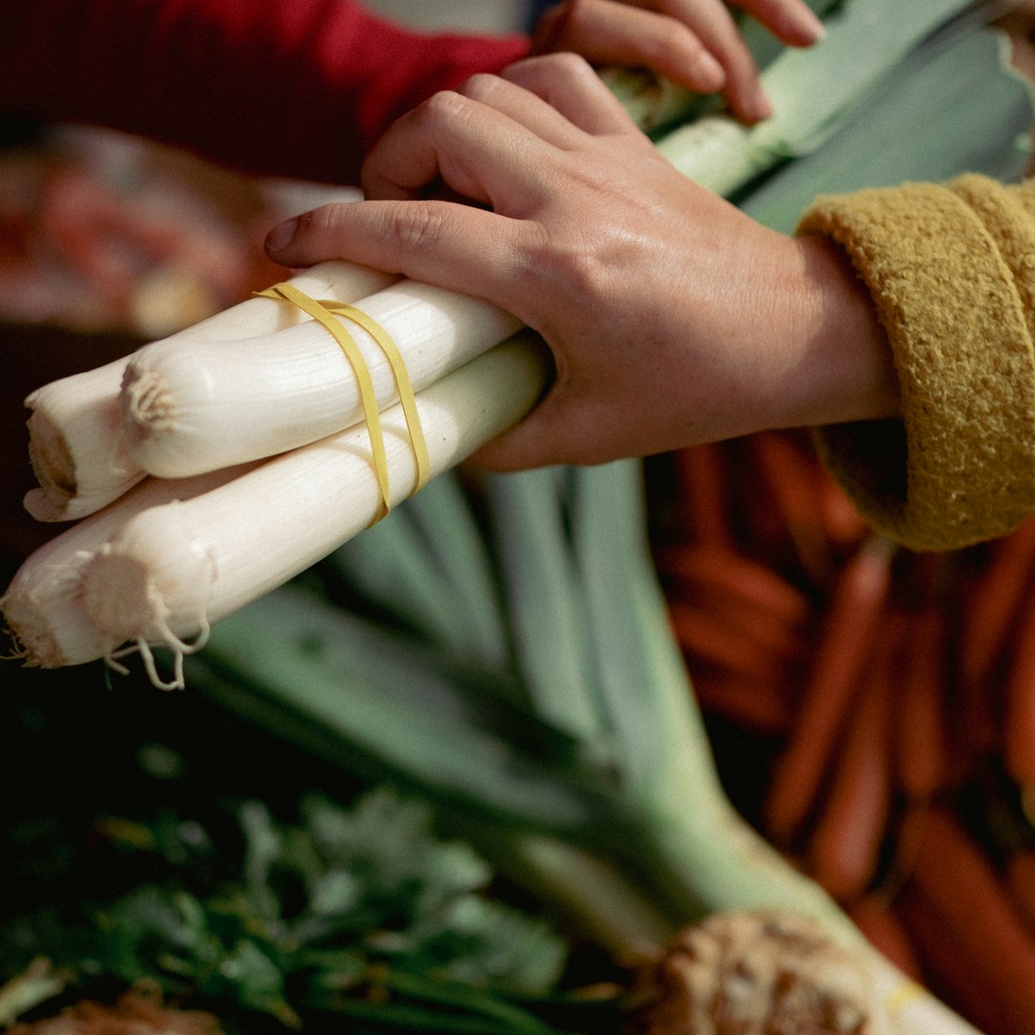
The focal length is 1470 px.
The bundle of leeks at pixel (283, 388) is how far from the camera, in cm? 35.1 centimetres
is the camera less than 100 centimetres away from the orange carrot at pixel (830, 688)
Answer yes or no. yes
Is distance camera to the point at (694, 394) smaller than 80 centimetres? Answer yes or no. yes
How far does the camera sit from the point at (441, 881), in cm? 52.5 centimetres
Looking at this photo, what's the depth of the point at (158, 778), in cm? 56.8 centimetres
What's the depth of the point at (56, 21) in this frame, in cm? 60.3 centimetres
